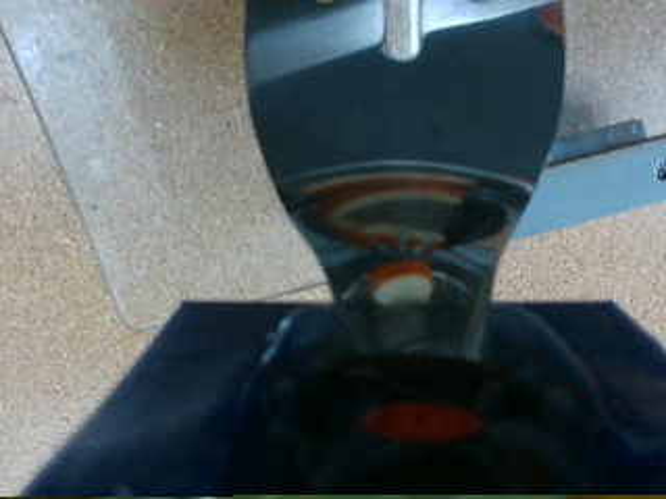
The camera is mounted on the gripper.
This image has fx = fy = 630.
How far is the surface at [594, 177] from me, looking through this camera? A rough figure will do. The estimated depth of the surface at [594, 177] from the camera is 22cm.
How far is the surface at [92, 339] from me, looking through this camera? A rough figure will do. The estimated depth of the surface at [92, 339] from the camera is 28cm.
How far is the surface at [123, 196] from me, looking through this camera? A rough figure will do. The estimated depth of the surface at [123, 196] from the camera is 26cm.
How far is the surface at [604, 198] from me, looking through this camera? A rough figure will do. The estimated depth of the surface at [604, 198] from the camera is 22cm.
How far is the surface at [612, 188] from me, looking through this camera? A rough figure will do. The estimated depth of the surface at [612, 188] from the camera is 22cm.
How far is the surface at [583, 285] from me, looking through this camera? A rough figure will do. The estimated depth of the surface at [583, 285] from the camera is 30cm.
